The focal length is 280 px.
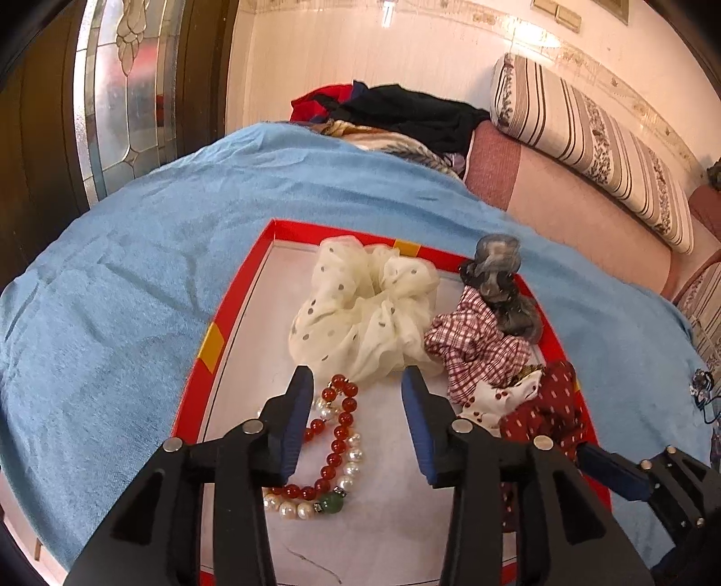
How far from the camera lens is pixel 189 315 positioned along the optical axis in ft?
0.579

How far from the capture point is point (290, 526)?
0.098 m

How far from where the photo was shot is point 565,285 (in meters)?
0.336

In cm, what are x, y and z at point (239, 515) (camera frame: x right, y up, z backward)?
(-2.6, -4.7, -4.3)

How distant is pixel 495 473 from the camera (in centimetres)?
5.4

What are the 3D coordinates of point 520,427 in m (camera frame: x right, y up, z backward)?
(0.074, -0.057, -0.101)

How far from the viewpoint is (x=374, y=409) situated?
153 millimetres

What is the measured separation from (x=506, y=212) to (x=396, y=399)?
0.516 meters

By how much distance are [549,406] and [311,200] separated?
338 millimetres

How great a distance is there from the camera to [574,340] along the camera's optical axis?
25.1 cm

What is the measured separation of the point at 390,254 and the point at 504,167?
493 mm

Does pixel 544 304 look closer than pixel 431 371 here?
No

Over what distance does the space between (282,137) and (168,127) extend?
516mm

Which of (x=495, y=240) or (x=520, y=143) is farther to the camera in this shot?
(x=520, y=143)

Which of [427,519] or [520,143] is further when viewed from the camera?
[520,143]

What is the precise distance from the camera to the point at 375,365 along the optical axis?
148 millimetres

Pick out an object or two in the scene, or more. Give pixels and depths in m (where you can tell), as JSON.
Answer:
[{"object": "blue blanket", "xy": [135, 293], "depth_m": 0.175}, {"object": "bracelets", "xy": [336, 445]}, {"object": "cream scrunchie", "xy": [365, 311], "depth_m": 0.164}, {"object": "checked scrunchie", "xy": [477, 349], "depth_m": 0.154}]

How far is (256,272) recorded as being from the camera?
0.210m
